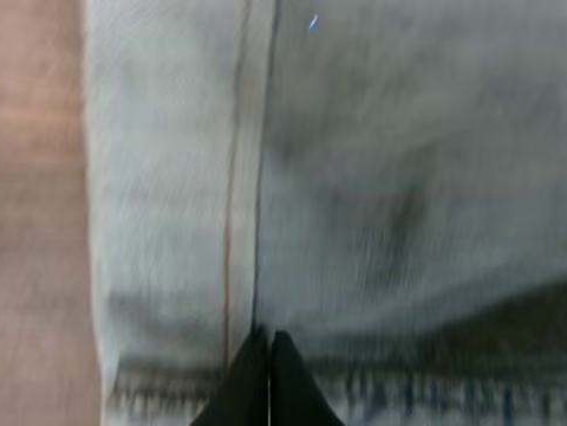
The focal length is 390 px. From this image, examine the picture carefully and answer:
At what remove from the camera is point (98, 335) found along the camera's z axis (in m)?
0.092

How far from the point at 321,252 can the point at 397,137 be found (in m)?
0.032

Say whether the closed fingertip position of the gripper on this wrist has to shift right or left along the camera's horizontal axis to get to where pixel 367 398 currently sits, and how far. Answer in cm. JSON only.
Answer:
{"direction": "right", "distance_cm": 2.8}

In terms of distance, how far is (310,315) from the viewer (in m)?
0.099

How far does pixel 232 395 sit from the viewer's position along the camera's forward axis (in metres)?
0.063

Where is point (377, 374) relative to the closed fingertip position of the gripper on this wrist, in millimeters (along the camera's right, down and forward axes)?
(30, 12, 14)

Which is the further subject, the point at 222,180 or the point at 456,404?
the point at 456,404

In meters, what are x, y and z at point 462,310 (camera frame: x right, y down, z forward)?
(0.049, 0.027, 0.106)

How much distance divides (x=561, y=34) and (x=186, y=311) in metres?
0.107

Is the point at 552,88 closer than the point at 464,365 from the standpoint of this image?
Yes

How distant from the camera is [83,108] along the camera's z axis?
0.075 m

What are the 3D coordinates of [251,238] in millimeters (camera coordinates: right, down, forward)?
(-8, 6, 90)

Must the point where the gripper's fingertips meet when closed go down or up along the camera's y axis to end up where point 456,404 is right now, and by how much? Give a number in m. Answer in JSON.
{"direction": "down", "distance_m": 0.024}

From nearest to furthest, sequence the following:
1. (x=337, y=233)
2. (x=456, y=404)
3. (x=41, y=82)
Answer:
(x=41, y=82), (x=337, y=233), (x=456, y=404)

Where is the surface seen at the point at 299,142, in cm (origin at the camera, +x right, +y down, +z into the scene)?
(0.3, -1.5, 8.5)

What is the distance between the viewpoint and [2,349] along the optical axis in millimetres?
89

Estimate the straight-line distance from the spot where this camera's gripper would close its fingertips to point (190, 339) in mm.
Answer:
20

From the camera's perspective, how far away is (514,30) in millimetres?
84

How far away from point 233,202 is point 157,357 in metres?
0.046

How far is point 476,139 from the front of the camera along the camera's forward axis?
0.091 meters

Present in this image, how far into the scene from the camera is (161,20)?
0.239 feet

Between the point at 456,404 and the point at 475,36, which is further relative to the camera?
the point at 456,404

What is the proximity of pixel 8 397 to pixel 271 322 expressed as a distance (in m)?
0.069

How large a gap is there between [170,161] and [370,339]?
0.229 feet

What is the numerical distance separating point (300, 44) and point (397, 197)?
41 millimetres

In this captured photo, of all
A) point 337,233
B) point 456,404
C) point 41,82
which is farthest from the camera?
point 456,404

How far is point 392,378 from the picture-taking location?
11.1cm
